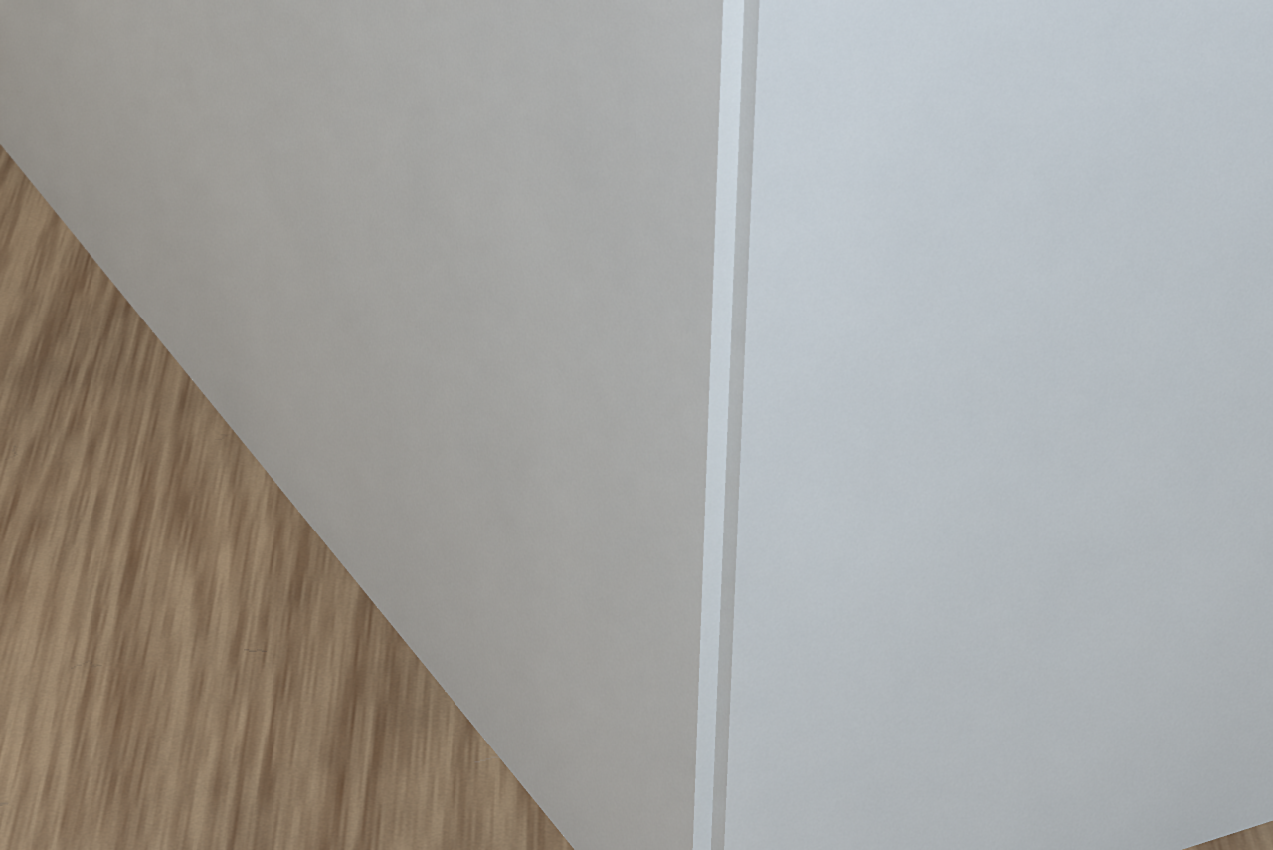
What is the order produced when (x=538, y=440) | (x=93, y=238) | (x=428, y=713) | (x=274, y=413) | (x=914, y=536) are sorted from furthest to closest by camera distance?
(x=93, y=238)
(x=274, y=413)
(x=428, y=713)
(x=538, y=440)
(x=914, y=536)

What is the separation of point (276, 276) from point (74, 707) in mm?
102

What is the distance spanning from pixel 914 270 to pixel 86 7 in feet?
1.024

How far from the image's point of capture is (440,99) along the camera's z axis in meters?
0.605

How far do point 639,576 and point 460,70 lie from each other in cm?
9.5

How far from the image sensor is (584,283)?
1.855 ft

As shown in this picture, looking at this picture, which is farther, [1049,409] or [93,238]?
[93,238]

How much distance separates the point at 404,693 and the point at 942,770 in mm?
126

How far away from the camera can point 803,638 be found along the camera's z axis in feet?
1.833

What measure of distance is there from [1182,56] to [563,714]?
16.7cm

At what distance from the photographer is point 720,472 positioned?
1.771 feet

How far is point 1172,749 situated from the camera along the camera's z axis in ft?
2.014

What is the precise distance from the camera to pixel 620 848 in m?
0.604

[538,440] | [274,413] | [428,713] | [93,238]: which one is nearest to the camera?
[538,440]

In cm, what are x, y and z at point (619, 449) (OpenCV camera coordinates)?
(-0.3, 0.4, 56.7)

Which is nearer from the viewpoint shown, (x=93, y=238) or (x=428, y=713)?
(x=428, y=713)

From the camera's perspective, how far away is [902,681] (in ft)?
1.883

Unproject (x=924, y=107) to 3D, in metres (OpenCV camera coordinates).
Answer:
(0.044, -0.048, 0.520)

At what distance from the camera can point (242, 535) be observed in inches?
28.18

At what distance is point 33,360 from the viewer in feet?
2.557

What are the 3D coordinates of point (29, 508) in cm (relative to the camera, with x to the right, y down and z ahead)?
(-12.9, 1.8, 72.4)

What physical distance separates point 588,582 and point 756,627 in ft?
0.157
